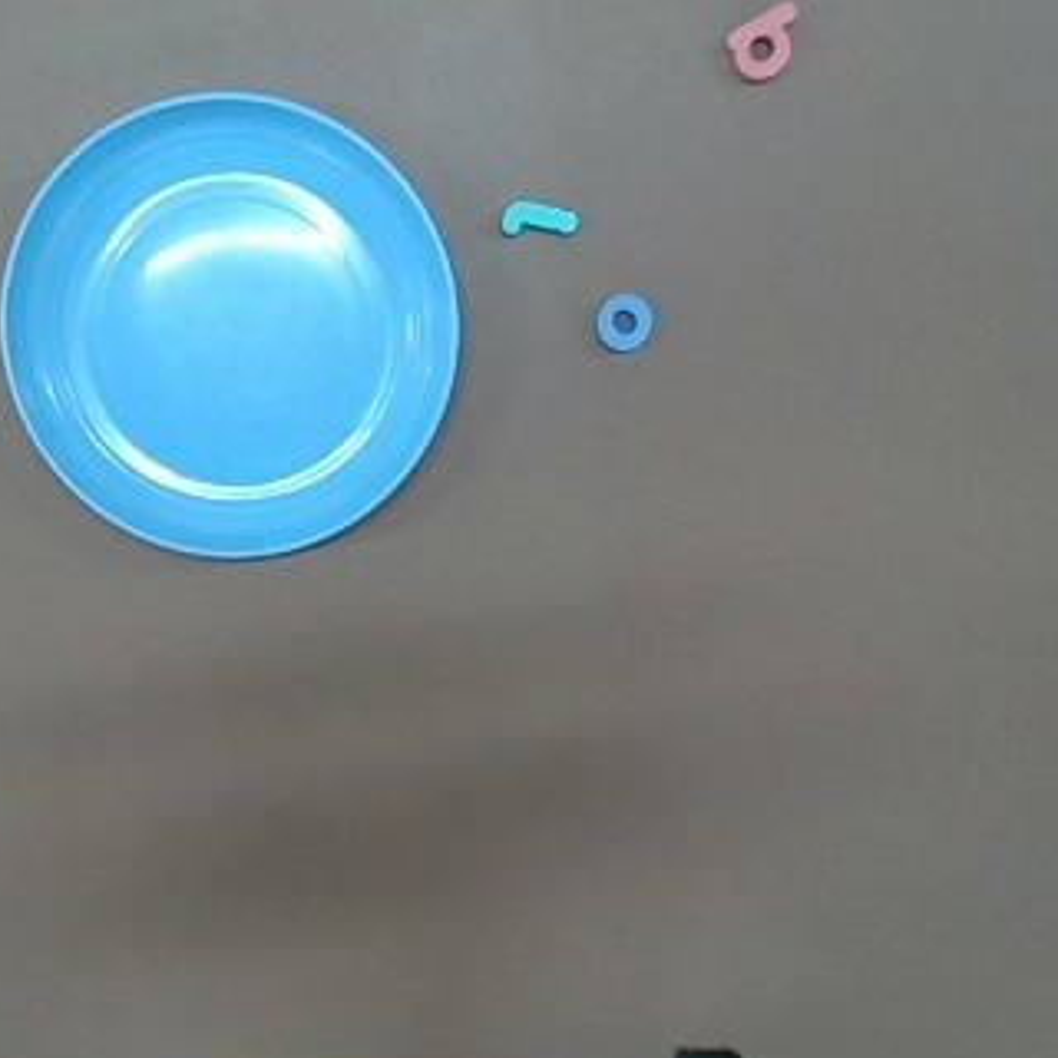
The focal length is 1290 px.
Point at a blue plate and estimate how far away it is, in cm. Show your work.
Pixel: (226, 282)
Edge pixels: (231, 94), (231, 557)
Size in pixels = 557 − 94 = 463 px
True size ≈ 19.7 cm
Depth = focal length × true size ÷ size in pixels = 1290 × 19.7 ÷ 463 = 54.9 cm
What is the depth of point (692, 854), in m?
0.628
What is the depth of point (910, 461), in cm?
59.5
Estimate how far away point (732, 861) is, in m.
0.629
